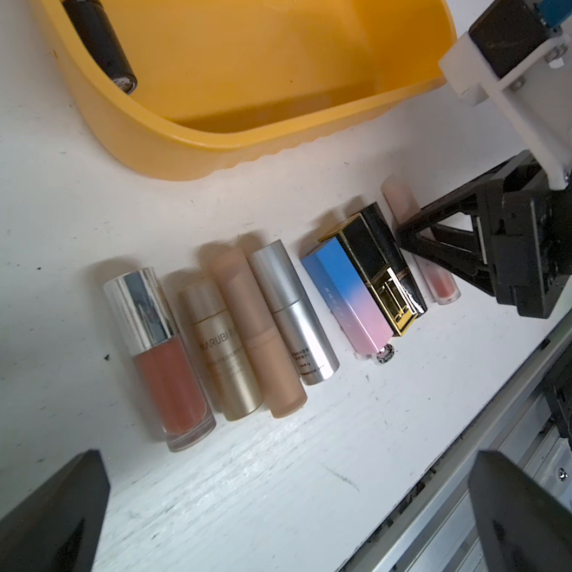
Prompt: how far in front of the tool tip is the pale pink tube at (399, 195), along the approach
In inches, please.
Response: 8.1 in

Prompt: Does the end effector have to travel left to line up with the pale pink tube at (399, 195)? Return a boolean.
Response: false

